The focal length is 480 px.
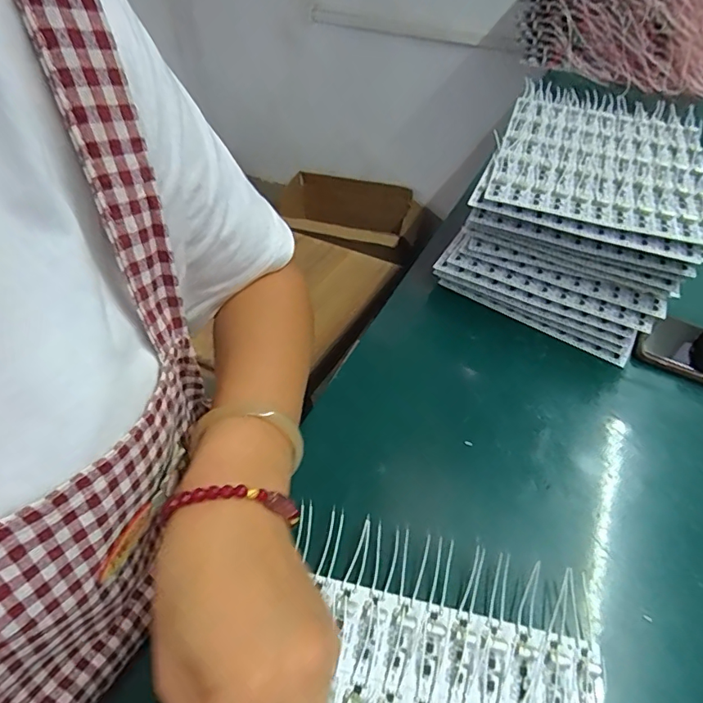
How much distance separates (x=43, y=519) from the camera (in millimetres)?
192

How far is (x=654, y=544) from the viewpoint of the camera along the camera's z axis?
1.021 ft

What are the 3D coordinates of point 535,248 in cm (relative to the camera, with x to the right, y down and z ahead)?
(17.4, -9.5, 44.4)

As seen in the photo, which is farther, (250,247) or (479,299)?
(479,299)

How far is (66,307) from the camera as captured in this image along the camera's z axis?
201 mm

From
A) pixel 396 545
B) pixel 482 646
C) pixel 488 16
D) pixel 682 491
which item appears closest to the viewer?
pixel 482 646

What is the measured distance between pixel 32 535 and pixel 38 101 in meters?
0.165

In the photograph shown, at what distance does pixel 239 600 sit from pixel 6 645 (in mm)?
101

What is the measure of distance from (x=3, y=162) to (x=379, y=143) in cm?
156.3

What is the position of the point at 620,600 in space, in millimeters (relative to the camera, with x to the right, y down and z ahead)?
(175, 162, 289)

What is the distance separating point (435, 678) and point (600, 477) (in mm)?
191

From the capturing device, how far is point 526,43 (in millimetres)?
1040

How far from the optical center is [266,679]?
159 millimetres

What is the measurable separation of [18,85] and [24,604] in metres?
0.198

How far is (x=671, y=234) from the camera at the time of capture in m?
0.392

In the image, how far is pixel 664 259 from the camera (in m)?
0.394

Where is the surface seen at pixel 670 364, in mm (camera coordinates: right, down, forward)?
(300, 13, 430)

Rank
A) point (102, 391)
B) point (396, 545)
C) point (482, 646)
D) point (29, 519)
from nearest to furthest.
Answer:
point (29, 519)
point (102, 391)
point (482, 646)
point (396, 545)

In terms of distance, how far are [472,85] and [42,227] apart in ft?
4.563

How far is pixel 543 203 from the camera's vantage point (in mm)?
422

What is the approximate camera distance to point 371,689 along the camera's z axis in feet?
0.831

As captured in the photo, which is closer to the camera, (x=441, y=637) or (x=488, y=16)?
(x=441, y=637)

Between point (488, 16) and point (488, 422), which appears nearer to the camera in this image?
point (488, 422)
